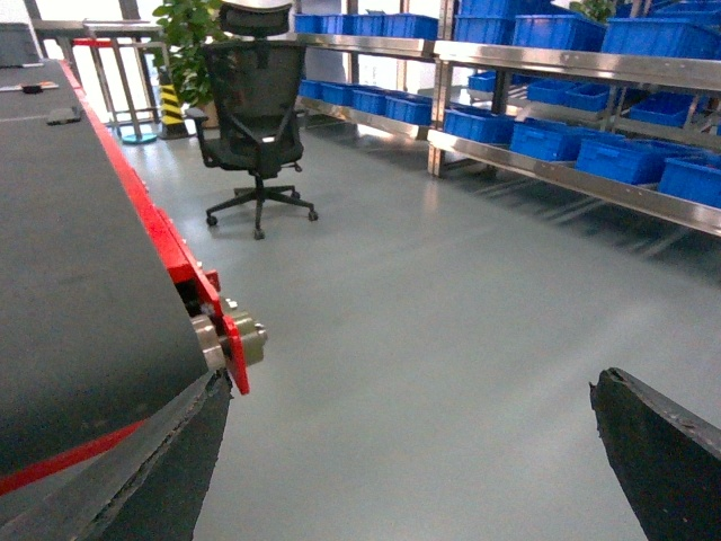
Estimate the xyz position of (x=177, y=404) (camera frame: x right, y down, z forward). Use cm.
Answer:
(-3.5, 2.3, 8.4)

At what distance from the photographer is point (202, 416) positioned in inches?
3.32

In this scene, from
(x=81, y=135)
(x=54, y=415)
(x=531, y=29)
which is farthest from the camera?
(x=531, y=29)

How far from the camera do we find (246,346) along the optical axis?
20.08 inches

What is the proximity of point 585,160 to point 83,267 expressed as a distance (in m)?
2.419

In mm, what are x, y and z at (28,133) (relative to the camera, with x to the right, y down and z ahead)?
(-909, -394, 1208)

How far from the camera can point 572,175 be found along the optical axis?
2.404m

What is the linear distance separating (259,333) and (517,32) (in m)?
2.566

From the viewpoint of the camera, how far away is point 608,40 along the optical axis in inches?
84.00

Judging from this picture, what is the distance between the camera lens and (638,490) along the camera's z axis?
88mm

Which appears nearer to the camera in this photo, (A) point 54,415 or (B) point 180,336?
(A) point 54,415

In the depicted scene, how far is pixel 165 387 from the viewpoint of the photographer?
46.3cm

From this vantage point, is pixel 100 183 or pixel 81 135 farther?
pixel 81 135

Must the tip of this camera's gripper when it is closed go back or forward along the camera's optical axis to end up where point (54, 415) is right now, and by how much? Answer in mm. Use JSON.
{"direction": "forward", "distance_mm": 312}

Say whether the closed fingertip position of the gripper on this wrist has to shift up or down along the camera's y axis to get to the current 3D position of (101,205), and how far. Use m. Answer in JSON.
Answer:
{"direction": "up", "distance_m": 0.153}

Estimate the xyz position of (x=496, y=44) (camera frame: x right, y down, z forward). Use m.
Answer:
(0.740, -1.362, 2.594)

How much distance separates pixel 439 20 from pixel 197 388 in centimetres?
335.3

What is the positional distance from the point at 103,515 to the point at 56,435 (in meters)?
0.451

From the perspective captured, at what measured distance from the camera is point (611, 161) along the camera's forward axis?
2.277m

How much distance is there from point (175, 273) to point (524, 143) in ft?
8.175

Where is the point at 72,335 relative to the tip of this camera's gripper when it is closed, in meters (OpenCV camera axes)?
(-0.319, 0.035, 0.372)

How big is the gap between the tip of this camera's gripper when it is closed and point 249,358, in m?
0.434

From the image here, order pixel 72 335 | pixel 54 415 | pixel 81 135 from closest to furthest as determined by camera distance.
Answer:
pixel 54 415 < pixel 72 335 < pixel 81 135

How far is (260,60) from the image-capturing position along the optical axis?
2.096 meters

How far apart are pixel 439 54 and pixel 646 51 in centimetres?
122.8

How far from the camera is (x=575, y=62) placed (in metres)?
2.195

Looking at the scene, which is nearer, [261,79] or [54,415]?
[54,415]
